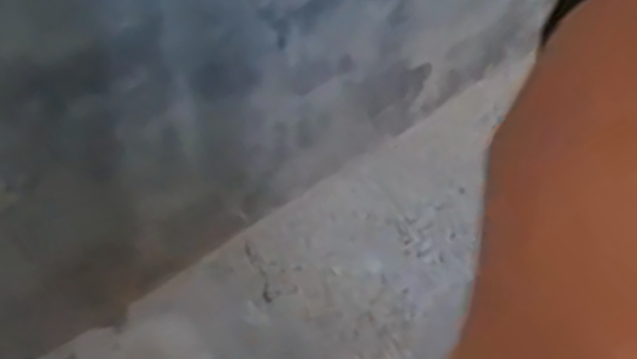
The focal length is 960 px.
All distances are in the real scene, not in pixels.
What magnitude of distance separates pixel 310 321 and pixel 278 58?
1.159ft

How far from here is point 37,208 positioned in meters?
1.046

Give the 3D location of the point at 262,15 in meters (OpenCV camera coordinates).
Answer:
(-0.065, -0.191, 1.123)

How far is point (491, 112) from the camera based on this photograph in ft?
5.525

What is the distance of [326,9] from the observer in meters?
1.206

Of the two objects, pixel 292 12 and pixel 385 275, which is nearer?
pixel 292 12

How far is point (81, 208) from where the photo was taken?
1094 millimetres

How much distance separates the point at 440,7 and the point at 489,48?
204 mm

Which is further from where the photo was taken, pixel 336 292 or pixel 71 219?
pixel 336 292

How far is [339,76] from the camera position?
1.304 metres

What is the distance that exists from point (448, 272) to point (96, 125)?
1.837 feet

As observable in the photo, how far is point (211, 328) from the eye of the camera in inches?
48.83

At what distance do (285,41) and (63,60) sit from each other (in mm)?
305

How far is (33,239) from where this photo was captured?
107.0 centimetres

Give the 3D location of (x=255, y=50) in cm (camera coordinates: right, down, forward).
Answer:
(-7.4, -15.4, 114.8)

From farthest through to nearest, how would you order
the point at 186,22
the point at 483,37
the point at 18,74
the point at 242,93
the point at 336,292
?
1. the point at 483,37
2. the point at 336,292
3. the point at 242,93
4. the point at 186,22
5. the point at 18,74

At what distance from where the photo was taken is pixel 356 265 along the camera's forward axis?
1344 mm

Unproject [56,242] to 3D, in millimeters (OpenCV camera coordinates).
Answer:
(-295, 72, 1098)

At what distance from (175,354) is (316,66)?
0.411 m

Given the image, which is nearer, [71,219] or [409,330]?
[71,219]

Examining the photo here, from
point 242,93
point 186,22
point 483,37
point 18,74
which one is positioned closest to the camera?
point 18,74

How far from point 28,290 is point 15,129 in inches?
9.11

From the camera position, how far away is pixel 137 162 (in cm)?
112.3
